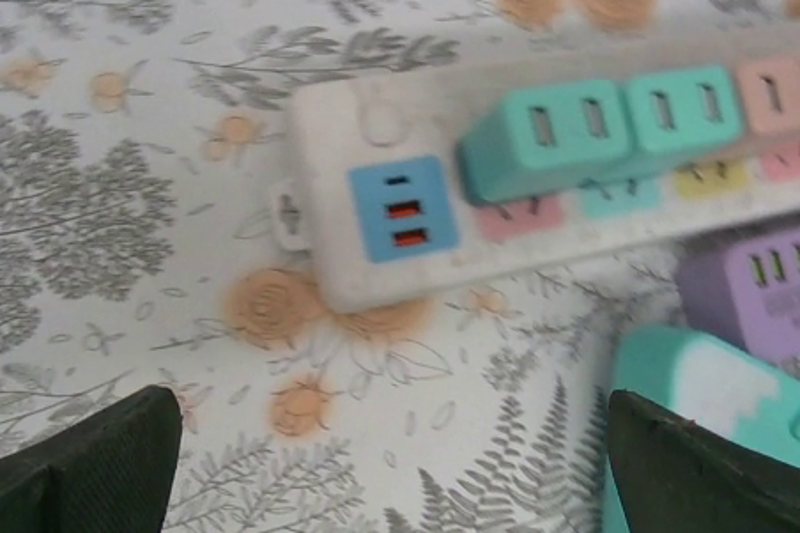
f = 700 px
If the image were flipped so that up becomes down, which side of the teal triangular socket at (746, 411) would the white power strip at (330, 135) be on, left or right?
Left.
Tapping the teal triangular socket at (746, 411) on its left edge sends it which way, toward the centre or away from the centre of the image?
Away from the centre.
